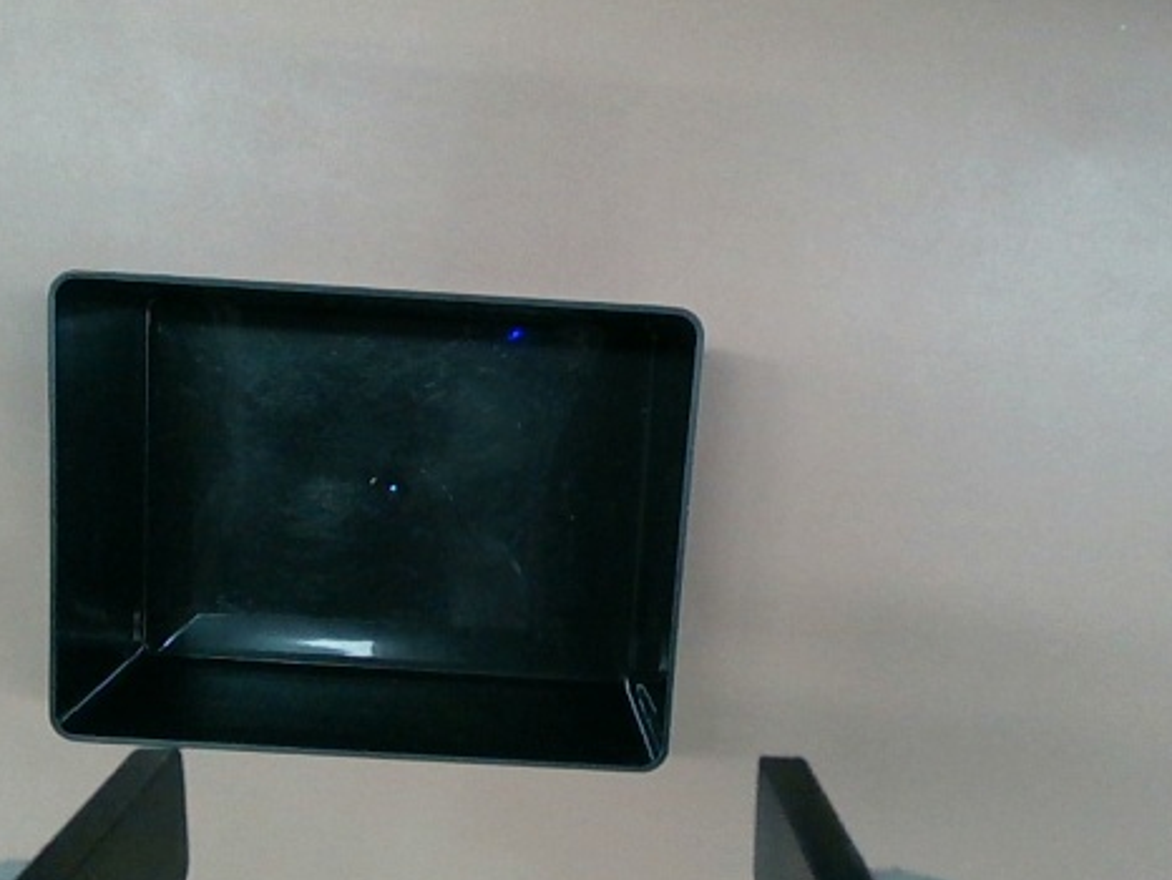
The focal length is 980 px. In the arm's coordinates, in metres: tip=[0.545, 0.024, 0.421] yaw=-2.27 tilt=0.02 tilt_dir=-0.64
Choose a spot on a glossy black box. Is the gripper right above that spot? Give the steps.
Glossy black box: at (363, 521)
Where the gripper would land: (521, 460)
Offset right in the image: about -0.097 m
Offset up in the image: about -0.036 m
Image right, in the arm's axes = (cos(yaw), sin(yaw)) = (cos(-2.27), sin(-2.27)) = (-0.644, -0.765)
Image up, in the arm's axes = (-sin(yaw), cos(yaw)) = (0.765, -0.644)
Move = offset right * image right + offset up * image up = -0.097 * (-0.644, -0.765) + (-0.036) * (0.765, -0.644) = (0.035, 0.097) m
Goal = tip + move = (0.545, 0.024) + (0.035, 0.097) = (0.580, 0.121) m
Length of the move = sqrt(0.035^2 + 0.097^2) = 0.103 m
Lined up (within 0.02 m)? 0.103 >= 0.02, so no
